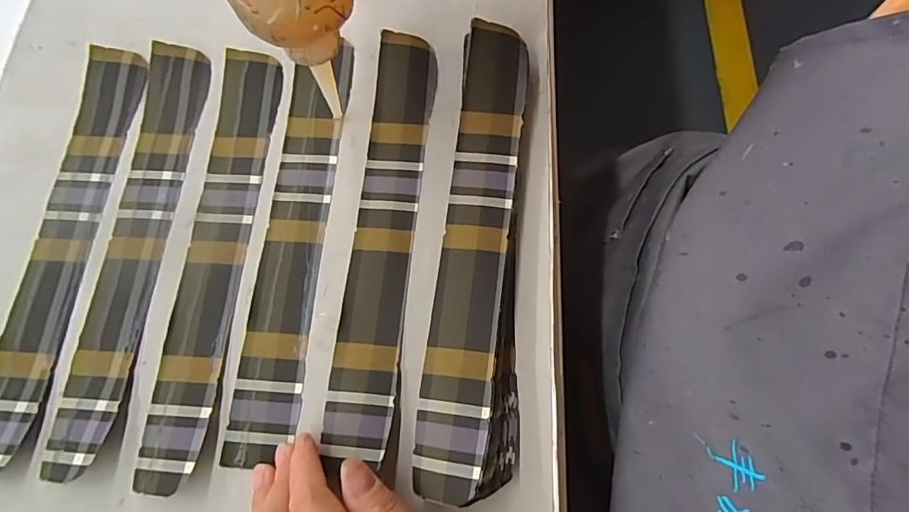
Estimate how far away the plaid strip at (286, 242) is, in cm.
28.8
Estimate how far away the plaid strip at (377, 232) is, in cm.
28.2
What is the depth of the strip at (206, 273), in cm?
28.3
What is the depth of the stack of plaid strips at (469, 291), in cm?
26.7
